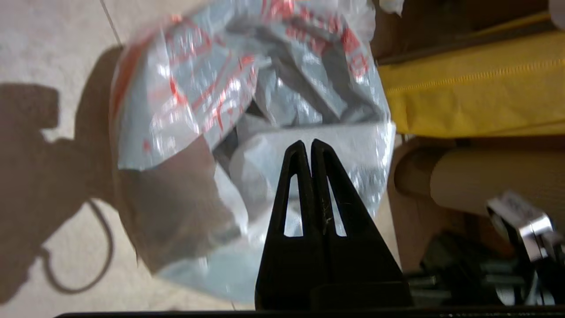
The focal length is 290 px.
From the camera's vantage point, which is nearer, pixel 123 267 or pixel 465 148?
pixel 123 267

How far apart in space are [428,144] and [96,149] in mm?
737

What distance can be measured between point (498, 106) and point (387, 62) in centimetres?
20.2

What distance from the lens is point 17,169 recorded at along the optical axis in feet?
1.14

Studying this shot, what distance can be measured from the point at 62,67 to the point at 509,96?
658mm

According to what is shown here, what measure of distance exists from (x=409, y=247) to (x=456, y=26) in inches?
24.27

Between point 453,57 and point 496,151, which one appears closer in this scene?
point 453,57

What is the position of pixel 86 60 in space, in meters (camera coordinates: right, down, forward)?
(-0.255, -0.132, 0.373)

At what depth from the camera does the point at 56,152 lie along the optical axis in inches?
14.39

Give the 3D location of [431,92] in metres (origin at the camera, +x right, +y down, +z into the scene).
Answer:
(0.275, -0.128, 0.530)

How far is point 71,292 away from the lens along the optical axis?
39.2 centimetres

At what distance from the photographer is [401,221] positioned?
0.84 meters

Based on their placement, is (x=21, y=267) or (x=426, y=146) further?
(x=426, y=146)

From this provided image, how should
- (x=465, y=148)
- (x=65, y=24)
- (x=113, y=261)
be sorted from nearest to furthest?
1. (x=65, y=24)
2. (x=113, y=261)
3. (x=465, y=148)

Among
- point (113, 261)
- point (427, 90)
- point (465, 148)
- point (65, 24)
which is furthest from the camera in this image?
point (465, 148)

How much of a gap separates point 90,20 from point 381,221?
0.75 metres

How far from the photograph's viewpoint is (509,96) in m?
0.47

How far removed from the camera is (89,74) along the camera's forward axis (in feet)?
1.24

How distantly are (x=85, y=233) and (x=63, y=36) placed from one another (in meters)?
0.26

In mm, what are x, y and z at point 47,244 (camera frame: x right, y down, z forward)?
(-305, 108, 371)

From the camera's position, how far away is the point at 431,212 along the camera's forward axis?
0.93m

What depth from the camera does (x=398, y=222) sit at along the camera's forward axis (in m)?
0.83

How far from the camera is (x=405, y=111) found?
0.58 m
